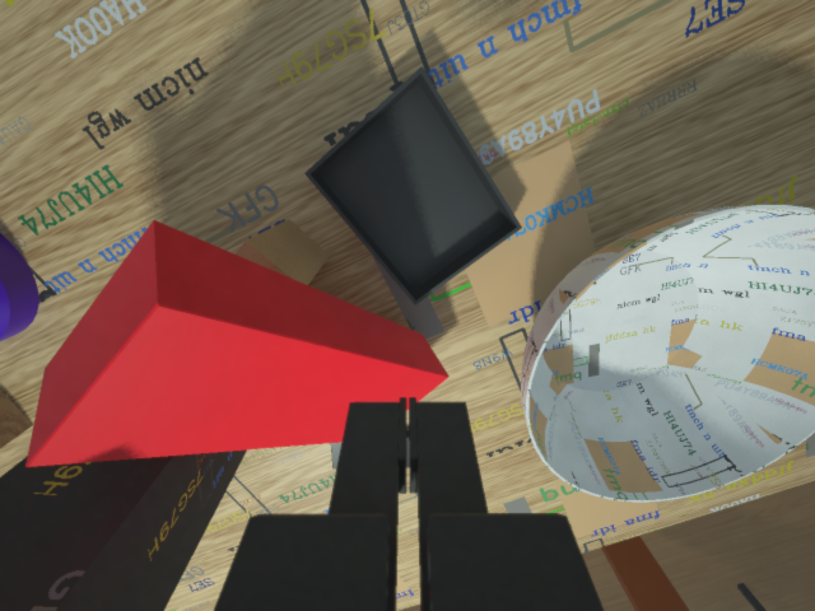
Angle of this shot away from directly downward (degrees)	23
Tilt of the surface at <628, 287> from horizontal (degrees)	0
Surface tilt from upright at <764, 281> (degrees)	33
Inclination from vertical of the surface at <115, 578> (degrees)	0
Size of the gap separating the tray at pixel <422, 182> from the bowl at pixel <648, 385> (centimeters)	3.5
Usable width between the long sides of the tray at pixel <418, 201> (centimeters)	7.0
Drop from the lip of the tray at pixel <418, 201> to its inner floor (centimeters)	1.8
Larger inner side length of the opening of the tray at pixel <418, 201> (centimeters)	8.9
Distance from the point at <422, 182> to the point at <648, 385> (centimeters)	21.7
